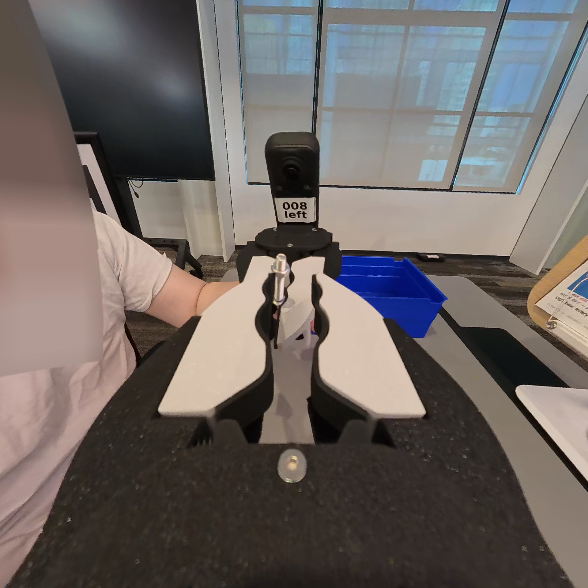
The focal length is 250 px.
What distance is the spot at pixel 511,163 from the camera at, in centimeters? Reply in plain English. Looking through the camera, the spot at pixel 511,163 is about 257.8 cm away.
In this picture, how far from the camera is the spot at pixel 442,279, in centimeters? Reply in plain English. The range from the camera to the spot at pixel 442,279 is 75.9 cm.
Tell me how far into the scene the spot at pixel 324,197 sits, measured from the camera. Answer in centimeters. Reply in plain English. Looking through the camera, the spot at pixel 324,197 is about 273.7 cm away.
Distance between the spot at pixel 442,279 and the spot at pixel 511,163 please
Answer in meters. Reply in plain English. The spot at pixel 511,163 lies at a distance from the spot at pixel 442,279 of about 2.891 m.
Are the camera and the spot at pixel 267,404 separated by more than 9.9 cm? no
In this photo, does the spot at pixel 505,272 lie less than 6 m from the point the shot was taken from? yes
